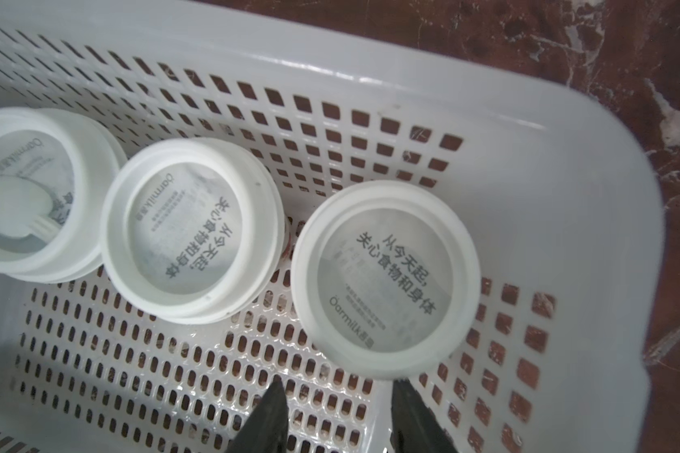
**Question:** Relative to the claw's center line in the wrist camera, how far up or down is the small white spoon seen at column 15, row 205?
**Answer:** For the arm to point straight at the small white spoon seen at column 15, row 205, its up/down shift in the gripper's own frame is 47 mm up.

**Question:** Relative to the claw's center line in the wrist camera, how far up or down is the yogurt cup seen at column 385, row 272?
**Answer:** For the arm to point straight at the yogurt cup seen at column 385, row 272, its up/down shift in the gripper's own frame is 30 mm up.

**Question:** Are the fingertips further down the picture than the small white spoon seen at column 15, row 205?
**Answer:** Yes.

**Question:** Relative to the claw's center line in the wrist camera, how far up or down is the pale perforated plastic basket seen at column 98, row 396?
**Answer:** For the arm to point straight at the pale perforated plastic basket seen at column 98, row 396, its up/down shift in the gripper's own frame is 91 mm down.

